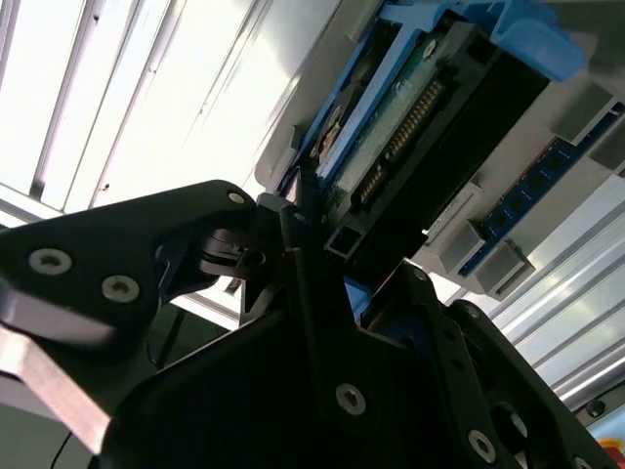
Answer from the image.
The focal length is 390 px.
| the spot at pixel (x=59, y=98) observed depth (centimetres) | 25 |
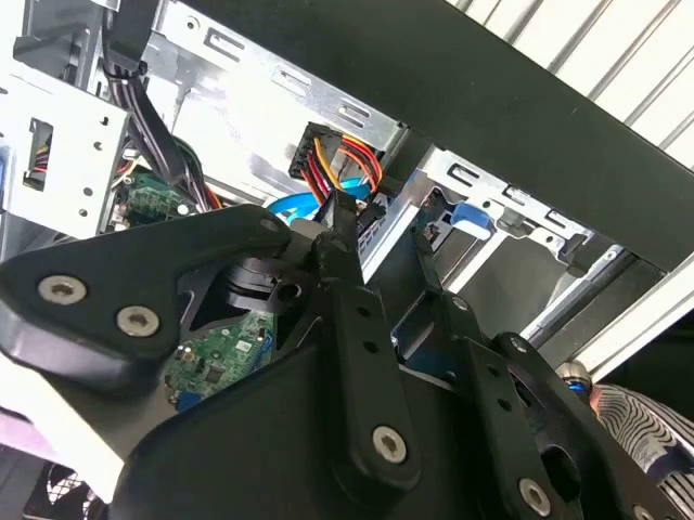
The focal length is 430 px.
| the spot at pixel (x=375, y=68) observed depth (centimetres) | 13 |
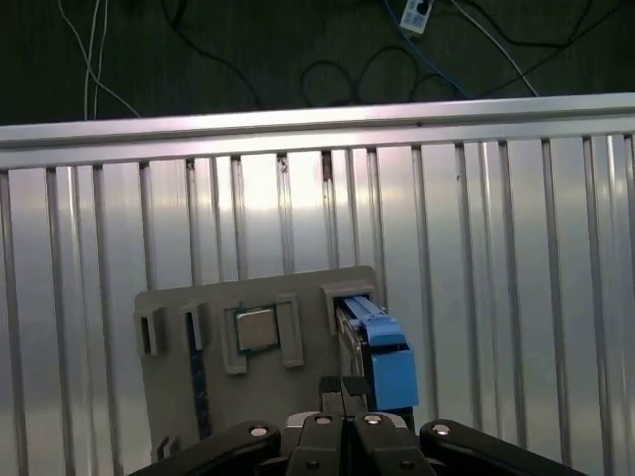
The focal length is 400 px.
| the spot at pixel (x=598, y=30) observed depth (centimetres) | 124 |
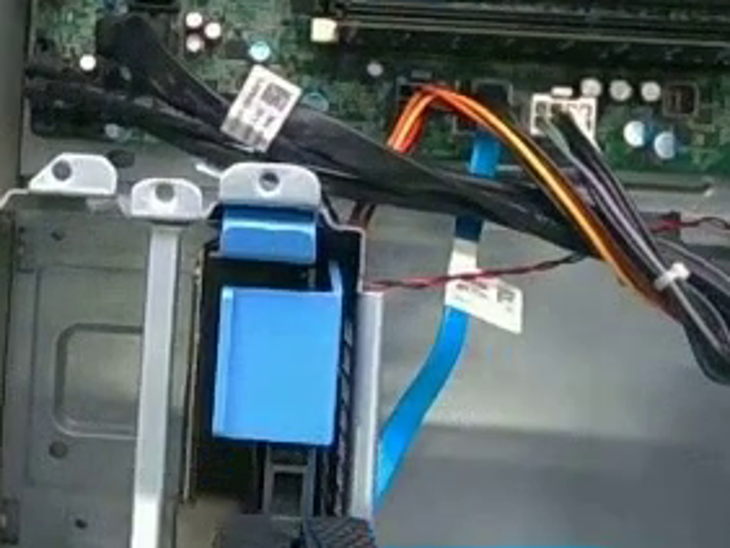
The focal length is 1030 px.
| the spot at pixel (x=203, y=277) observed depth (centimetres) | 18 |
